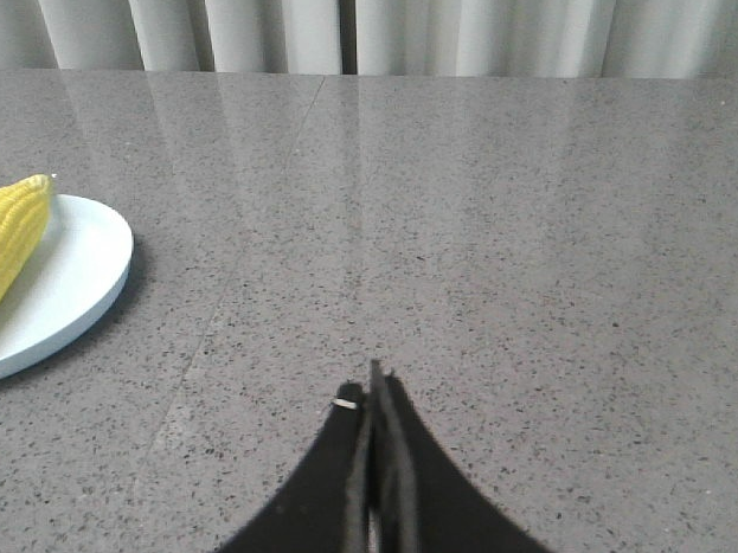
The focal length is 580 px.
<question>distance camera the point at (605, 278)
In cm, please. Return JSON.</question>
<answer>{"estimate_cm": 37.2}</answer>
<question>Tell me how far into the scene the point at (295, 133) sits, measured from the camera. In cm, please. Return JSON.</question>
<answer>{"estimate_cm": 55.3}</answer>
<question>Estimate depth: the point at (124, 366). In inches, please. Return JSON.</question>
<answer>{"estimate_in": 12.6}</answer>
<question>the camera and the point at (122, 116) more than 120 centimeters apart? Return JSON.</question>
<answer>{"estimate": false}</answer>
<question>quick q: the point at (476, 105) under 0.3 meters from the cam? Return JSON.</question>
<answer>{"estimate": false}</answer>
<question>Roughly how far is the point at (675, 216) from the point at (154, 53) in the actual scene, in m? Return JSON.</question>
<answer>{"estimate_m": 0.593}</answer>
